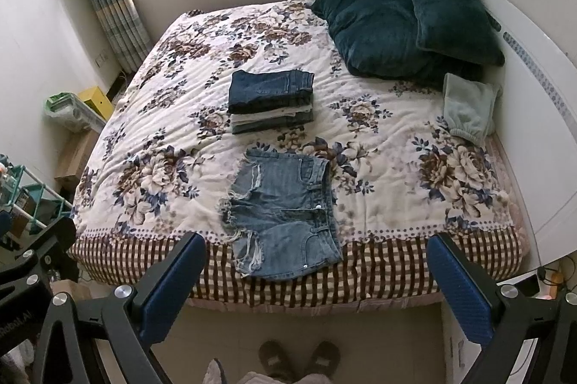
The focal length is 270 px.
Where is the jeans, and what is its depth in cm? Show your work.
Location: (278, 206)
Endpoints: (223, 220), (332, 204)
Apparent size = √((332 − 223)² + (220 − 204)²) = 110 px
Real size ≈ 34.8 cm
Distance from the camera = focal length × real size / apparent size = 270 × 34.8 / 110 = 85.4 cm
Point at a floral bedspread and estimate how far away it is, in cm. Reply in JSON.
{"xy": [164, 160], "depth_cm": 93.6}
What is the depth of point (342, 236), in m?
0.764
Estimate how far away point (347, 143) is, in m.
0.968
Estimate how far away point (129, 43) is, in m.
1.879
